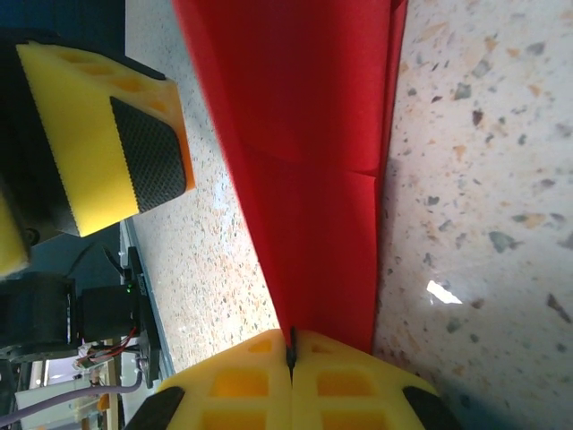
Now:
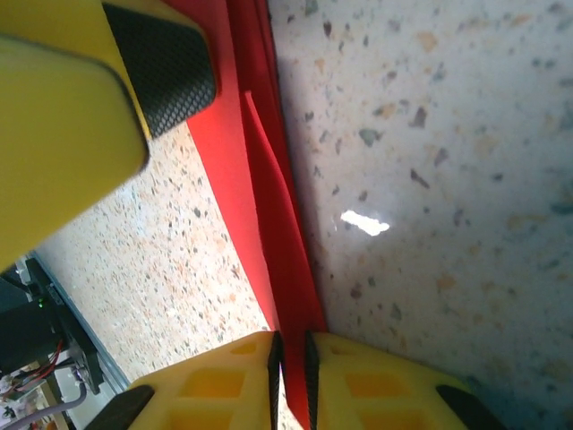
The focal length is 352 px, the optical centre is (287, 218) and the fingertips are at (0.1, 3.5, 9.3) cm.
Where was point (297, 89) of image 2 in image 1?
[426, 169]
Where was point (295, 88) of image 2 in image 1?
[425, 168]
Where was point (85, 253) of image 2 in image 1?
[176, 258]
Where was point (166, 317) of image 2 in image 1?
[230, 343]
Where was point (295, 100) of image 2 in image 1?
[422, 180]
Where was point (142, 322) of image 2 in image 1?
[207, 340]
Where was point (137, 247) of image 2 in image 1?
[222, 270]
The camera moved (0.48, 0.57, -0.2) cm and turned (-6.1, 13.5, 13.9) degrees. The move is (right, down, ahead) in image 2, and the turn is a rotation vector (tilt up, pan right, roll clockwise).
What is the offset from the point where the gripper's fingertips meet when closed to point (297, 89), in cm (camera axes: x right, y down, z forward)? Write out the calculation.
Match in image 1: (426, 169)
Lens distortion: small
With the camera's turn undone = (426, 169) rotated by (6.1, -13.5, -13.9) degrees = (320, 113)
Disparity in y = 113 - 89 = 24 px
Pixels from centre = 113 - 218 = -105 px
Depth = (focal length × move down - pixels from centre × move ahead) / disparity = (352 × 0.57 - (-105) × (-0.2)) / 24 = (200.64 - 21) / 24 = 179.64 / 24 = 7.5 cm
Right of the camera = (x - centre x) × depth / focal length = (297 - 287) × 7.5 / 352 = 0.2 cm
Down from the camera = (y - centre y) × depth / focal length = (89 - 218) × 7.5 / 352 = -2.7 cm
Offset = (right, down, depth) - fingertips = (0.2, -2.7, 7.5) - (0.1, 3.5, 9.3) = (0.1, -6.2, -1.8) cm
If I closed now, would that point be between the fingertips? no
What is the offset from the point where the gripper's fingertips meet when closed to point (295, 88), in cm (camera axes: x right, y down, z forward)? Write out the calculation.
Match in image 1: (425, 168)
Lens distortion: small
With the camera's turn undone = (425, 168) rotated by (6.1, -13.5, -13.9) degrees = (319, 112)
Disparity in x = 319 - 295 = 24 px
Pixels from centre = 319 - 287 = 32 px
Depth = (focal length × move right - pixels from centre × move ahead) / disparity = (352 × 0.48 - 32 × (-0.2)) / 24 = (168.96 - (-6.4)) / 24 = 175.36 / 24 = 7.3 cm
Right of the camera = (x - centre x) × depth / focal length = (295 - 287) × 7.3 / 352 = 0.2 cm
Down from the camera = (y - centre y) × depth / focal length = (88 - 218) × 7.3 / 352 = -2.7 cm
Offset = (right, down, depth) - fingertips = (0.2, -2.7, 7.3) - (0.1, 3.5, 9.3) = (0.1, -6.2, -2.0) cm
If I closed now, would that point be between the fingertips? no
